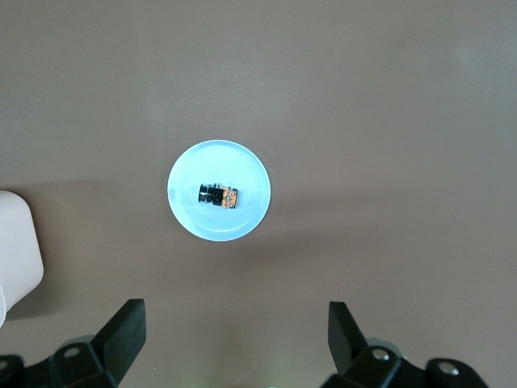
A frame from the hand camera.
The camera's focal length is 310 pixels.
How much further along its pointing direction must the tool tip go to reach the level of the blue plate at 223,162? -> Approx. 0.413 meters
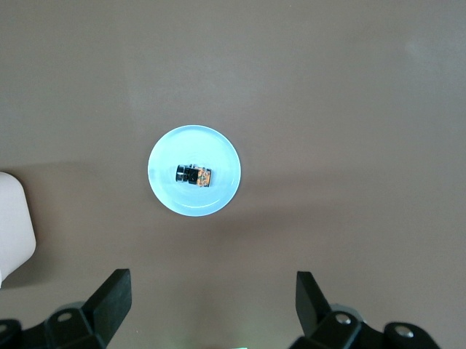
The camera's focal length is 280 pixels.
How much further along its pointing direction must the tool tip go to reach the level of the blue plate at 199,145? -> Approx. 0.413 meters
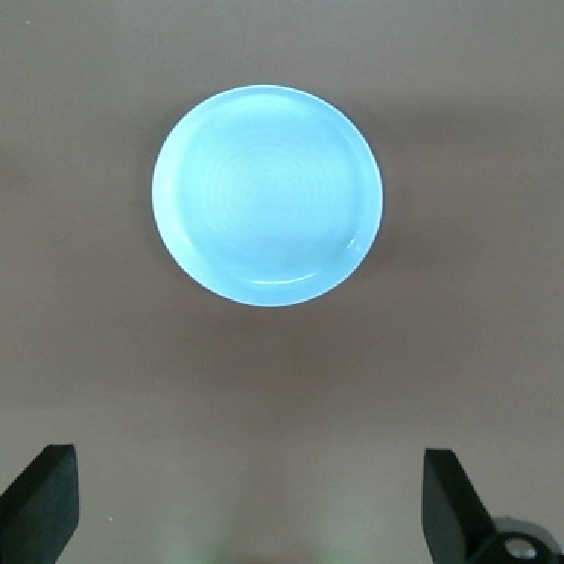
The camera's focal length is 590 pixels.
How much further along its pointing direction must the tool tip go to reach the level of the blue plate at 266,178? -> Approx. 0.325 meters
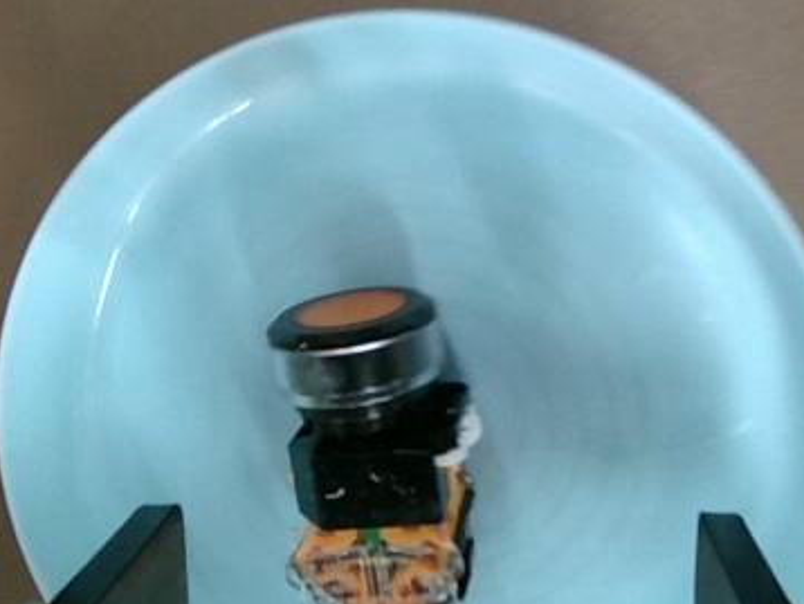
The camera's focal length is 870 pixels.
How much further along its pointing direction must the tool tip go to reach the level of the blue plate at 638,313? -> Approx. 0.031 meters
